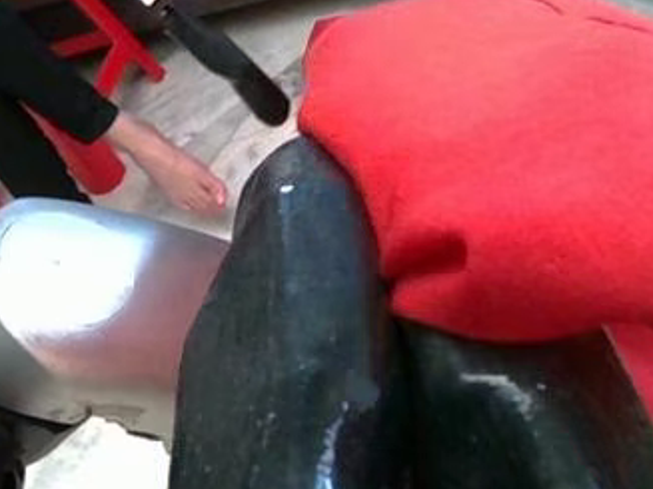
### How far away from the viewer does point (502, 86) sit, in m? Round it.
From the lens, point (502, 86) is about 0.07m away.

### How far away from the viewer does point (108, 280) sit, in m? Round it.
From the lens, point (108, 280) is about 0.29m away.

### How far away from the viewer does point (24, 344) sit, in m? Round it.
From the lens, point (24, 344) is about 0.28m away.

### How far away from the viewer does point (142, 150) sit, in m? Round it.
From the lens, point (142, 150) is about 1.15m away.

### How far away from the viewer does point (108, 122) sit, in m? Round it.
From the lens, point (108, 122) is about 1.13m away.

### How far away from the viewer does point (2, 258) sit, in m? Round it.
From the lens, point (2, 258) is about 0.29m away.

